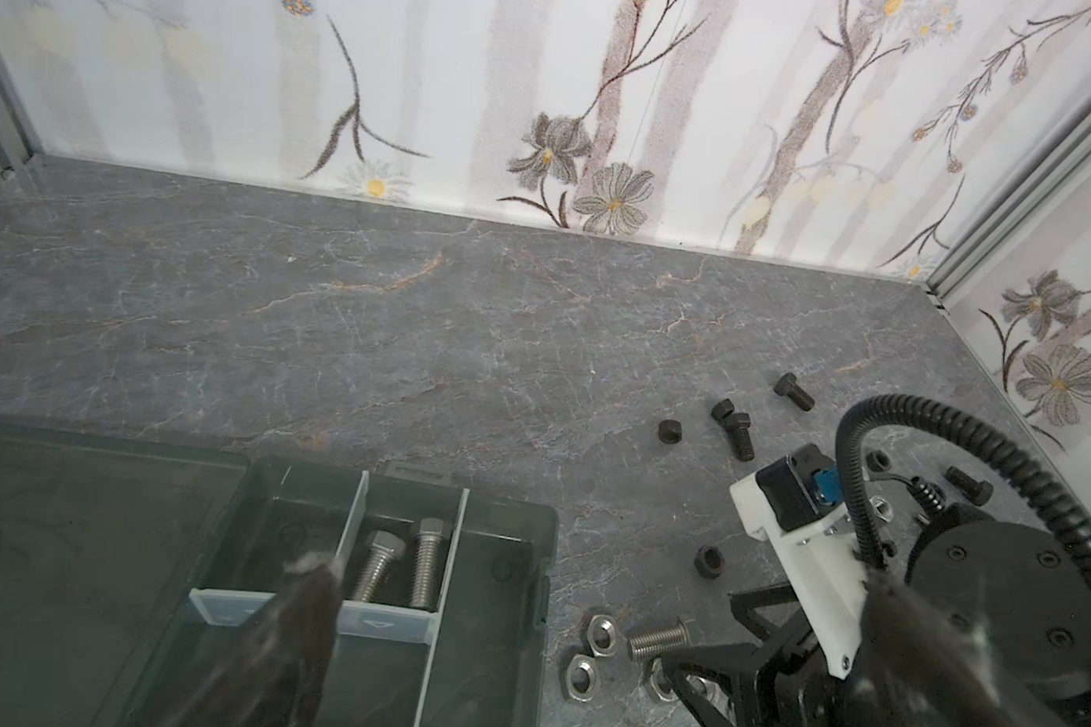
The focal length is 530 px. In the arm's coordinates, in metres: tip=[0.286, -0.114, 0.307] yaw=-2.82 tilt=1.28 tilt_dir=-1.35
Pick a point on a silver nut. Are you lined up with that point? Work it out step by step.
Silver nut: pixel (583, 678)
Going straight down, the gripper lands: below the image
Offset right in the image ≈ 0.094 m
Offset up in the image ≈ 0.052 m
Image right, in the arm's axes = (cos(yaw), sin(yaw)) = (cos(-2.82), sin(-2.82)) = (-0.949, -0.316)
Image up, in the arm's axes = (-sin(yaw), cos(yaw)) = (0.316, -0.949)
Move = offset right * image right + offset up * image up = 0.094 * (-0.949, -0.316) + 0.052 * (0.316, -0.949) = (-0.073, -0.079) m
Goal = tip + move = (0.286, -0.114) + (-0.073, -0.079) = (0.213, -0.193) m
Length of the move = sqrt((-0.073)^2 + (-0.079)^2) = 0.108 m
Lined up (within 0.02 m)? 0.108 >= 0.02, so no
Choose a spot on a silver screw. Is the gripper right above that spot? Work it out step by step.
Silver screw: pixel (432, 534)
Going straight down, the gripper lands: below the image
Offset right in the image ≈ -0.021 m
Offset up in the image ≈ 0.118 m
Image right, in the arm's axes = (cos(yaw), sin(yaw)) = (cos(-2.82), sin(-2.82)) = (-0.949, -0.316)
Image up, in the arm's axes = (-sin(yaw), cos(yaw)) = (0.316, -0.949)
Move = offset right * image right + offset up * image up = -0.021 * (-0.949, -0.316) + 0.118 * (0.316, -0.949) = (0.057, -0.105) m
Goal = tip + move = (0.286, -0.114) + (0.057, -0.105) = (0.343, -0.219) m
Length of the move = sqrt(0.057^2 + (-0.105)^2) = 0.119 m
Lined up (within 0.02 m)? 0.119 >= 0.02, so no
